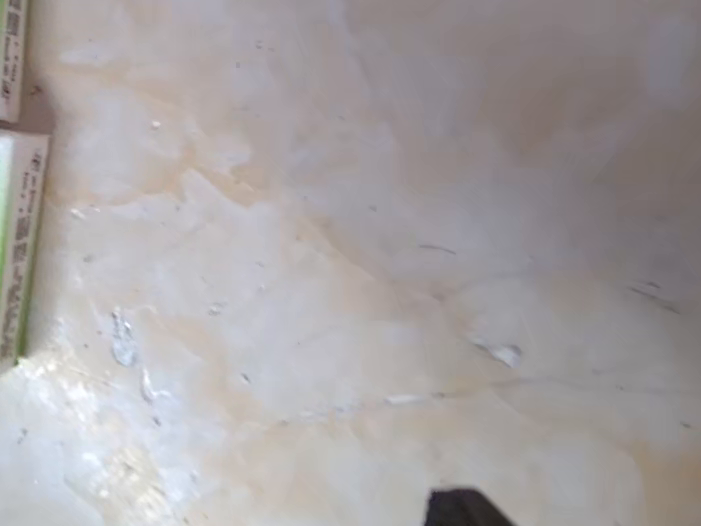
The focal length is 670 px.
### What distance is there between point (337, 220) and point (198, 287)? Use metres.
0.049

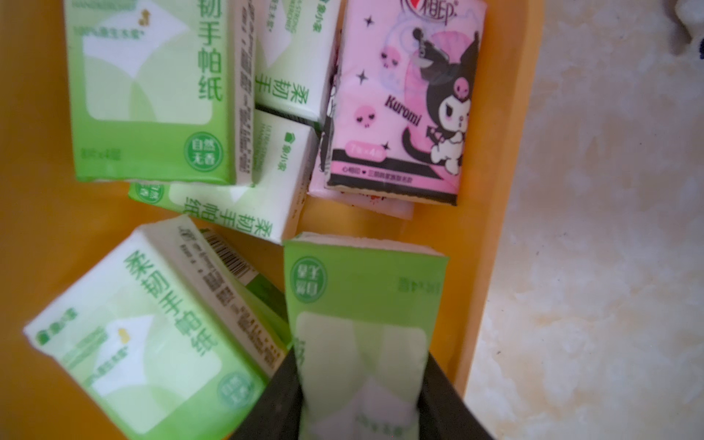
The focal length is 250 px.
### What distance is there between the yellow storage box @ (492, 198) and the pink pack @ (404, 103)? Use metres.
0.044

